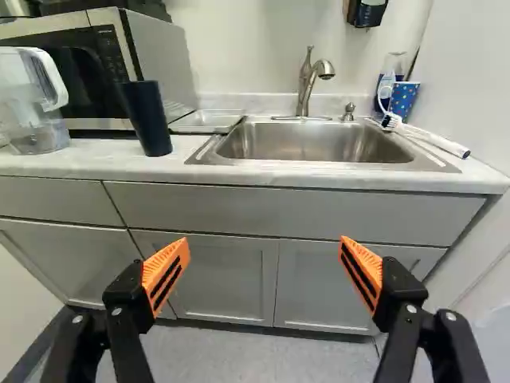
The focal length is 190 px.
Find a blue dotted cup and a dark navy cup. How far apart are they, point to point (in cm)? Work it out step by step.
Blue dotted cup: pixel (404, 99), depth: about 69.0 cm
Dark navy cup: pixel (147, 119), depth: about 44.1 cm
Offset in the image plane: about 81.4 cm
Depth offset = 69.0 - 44.1 = 24.9 cm
Total distance = sqrt(offset in the image plane^2 + depth offset^2) = sqrt(81.4^2 + 24.9^2) = 85.1 cm
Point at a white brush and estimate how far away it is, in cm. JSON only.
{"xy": [434, 141], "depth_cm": 53.4}
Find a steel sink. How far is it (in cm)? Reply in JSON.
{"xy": [315, 144], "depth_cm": 82.1}
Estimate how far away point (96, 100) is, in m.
0.548
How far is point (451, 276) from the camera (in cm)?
50.6
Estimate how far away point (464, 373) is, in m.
0.073
